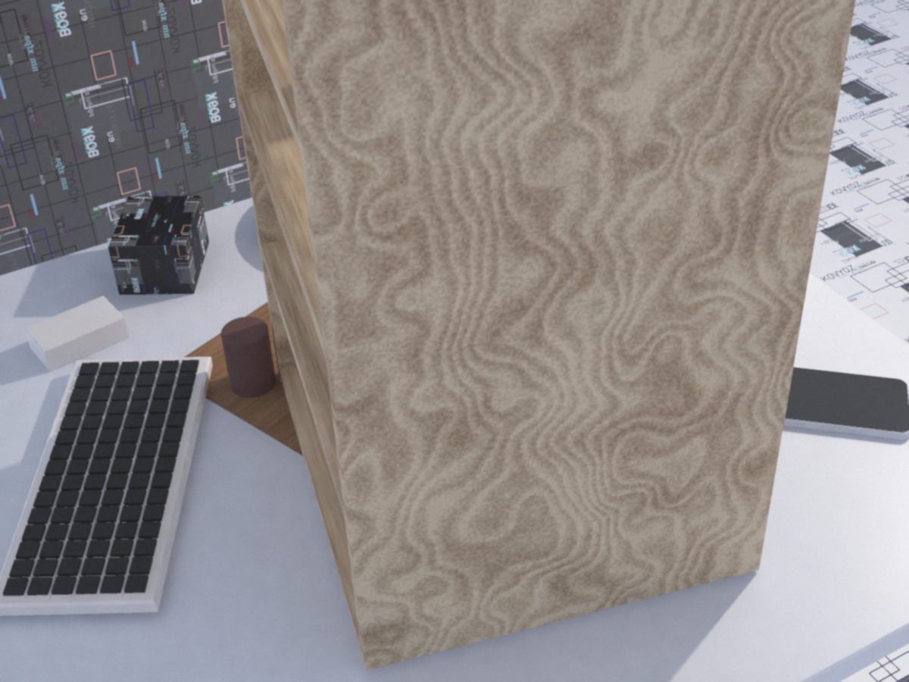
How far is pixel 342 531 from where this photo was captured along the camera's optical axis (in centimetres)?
106.1

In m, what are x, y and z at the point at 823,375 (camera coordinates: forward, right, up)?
(1.204, 0.340, -0.032)

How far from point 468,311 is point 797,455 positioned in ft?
1.53

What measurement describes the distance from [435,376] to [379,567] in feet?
0.55

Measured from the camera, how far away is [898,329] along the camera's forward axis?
8.611 feet

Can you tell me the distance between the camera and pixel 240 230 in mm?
1438

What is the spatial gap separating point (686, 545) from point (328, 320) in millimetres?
374

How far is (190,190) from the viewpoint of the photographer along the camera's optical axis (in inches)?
64.70

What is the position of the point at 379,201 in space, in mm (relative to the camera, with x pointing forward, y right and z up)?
(725, -42, 78)

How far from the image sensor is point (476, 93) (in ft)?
2.30

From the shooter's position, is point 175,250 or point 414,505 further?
point 175,250

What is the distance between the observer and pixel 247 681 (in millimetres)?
967

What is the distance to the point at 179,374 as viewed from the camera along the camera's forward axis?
1.22 m

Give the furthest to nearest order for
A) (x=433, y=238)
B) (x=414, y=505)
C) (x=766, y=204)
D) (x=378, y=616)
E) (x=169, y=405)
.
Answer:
(x=169, y=405) → (x=378, y=616) → (x=414, y=505) → (x=766, y=204) → (x=433, y=238)

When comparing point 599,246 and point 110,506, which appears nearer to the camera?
point 599,246

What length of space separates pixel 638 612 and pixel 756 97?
43.1 cm

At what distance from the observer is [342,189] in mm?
714

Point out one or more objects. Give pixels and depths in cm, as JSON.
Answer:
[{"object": "keyboard", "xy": [107, 489], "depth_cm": 110.6}, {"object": "phone", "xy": [848, 403], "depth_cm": 117.3}]
